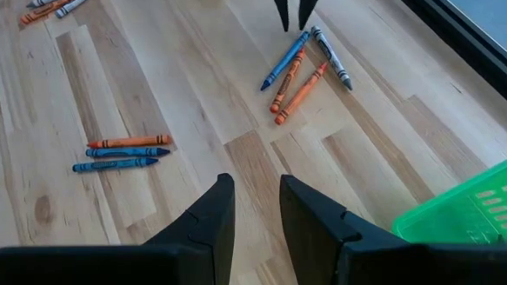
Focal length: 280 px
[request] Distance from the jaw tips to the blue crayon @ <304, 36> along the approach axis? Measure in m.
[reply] Something like 0.252 metres.
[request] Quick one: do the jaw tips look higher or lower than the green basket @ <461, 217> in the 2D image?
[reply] In the 2D image, the jaw tips appear higher than the green basket @ <461, 217>.
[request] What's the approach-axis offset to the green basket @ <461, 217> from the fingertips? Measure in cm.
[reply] 11.3 centimetres more.
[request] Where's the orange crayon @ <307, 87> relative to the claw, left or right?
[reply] From what I can see, right.
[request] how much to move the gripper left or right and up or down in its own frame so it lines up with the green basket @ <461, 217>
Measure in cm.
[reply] You'd move 19.2 centimetres right and 9.8 centimetres down.
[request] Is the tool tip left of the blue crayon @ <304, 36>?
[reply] Yes
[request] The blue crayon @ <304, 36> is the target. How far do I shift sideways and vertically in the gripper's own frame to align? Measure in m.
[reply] Go 0.071 metres right and 0.051 metres up.
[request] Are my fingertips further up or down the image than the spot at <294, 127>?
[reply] The fingertips are further down in the image.
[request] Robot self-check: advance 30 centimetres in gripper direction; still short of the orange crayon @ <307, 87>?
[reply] No
